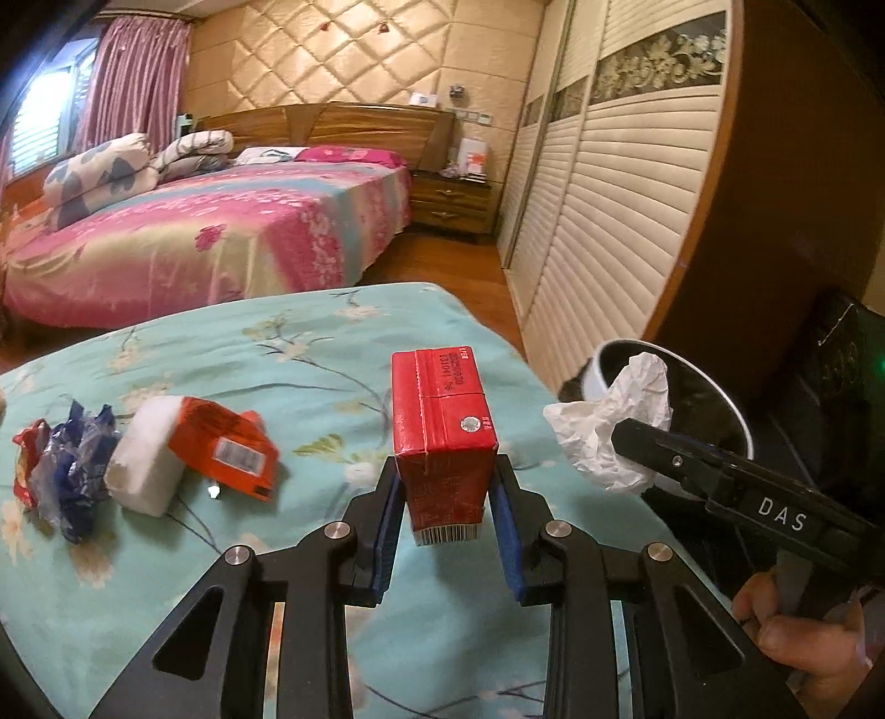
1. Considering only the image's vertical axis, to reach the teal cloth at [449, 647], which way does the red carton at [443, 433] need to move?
down
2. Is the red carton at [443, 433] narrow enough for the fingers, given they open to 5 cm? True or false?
True
